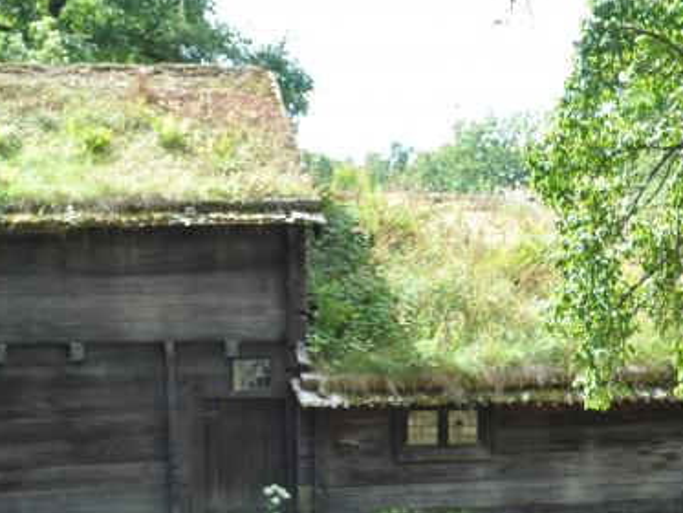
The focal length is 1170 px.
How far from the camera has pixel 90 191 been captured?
647 inches

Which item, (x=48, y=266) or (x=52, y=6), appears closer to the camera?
(x=48, y=266)

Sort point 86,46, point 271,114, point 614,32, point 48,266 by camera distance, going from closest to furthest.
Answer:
point 614,32 < point 48,266 < point 271,114 < point 86,46

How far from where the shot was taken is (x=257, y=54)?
114 ft

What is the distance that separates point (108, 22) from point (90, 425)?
18.3 m

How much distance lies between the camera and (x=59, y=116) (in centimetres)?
1905

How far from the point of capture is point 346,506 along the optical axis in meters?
17.1

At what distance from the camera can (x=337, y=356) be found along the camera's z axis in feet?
56.1

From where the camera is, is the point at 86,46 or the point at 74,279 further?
the point at 86,46

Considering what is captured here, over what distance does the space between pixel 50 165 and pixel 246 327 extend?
151 inches

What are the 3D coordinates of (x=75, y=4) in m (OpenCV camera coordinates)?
(-7.43, -7.05, 32.44)

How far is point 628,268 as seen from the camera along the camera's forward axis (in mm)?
20441

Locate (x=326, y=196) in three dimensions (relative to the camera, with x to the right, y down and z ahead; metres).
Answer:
(-0.26, -1.04, 20.49)

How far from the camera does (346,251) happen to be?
19.4 m

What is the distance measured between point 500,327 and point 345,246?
300cm

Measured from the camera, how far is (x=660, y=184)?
12662 millimetres

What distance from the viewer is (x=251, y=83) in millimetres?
20822

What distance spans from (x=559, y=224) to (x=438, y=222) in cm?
808

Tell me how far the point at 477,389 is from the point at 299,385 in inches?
99.9

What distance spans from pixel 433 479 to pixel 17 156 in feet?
25.9

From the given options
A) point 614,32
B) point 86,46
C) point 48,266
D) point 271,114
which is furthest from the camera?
point 86,46

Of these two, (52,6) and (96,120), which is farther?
(52,6)

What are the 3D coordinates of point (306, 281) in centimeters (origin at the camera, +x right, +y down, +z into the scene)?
(-51, 36, 1722)
